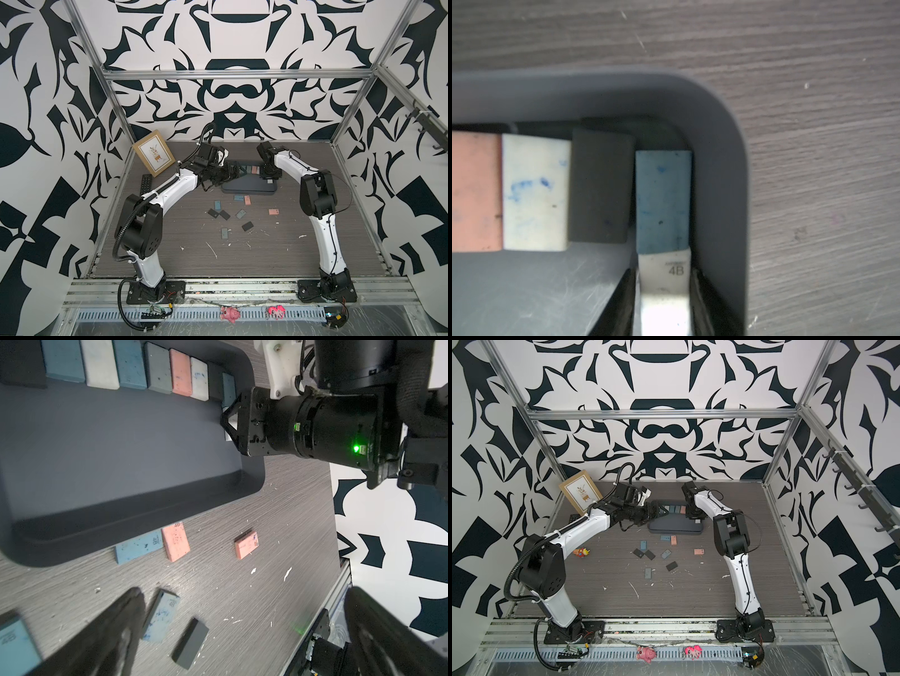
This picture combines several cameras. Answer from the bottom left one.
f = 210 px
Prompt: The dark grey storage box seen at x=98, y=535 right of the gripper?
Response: No.

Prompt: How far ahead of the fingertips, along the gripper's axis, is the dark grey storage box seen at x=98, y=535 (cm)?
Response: ~7.9 cm.

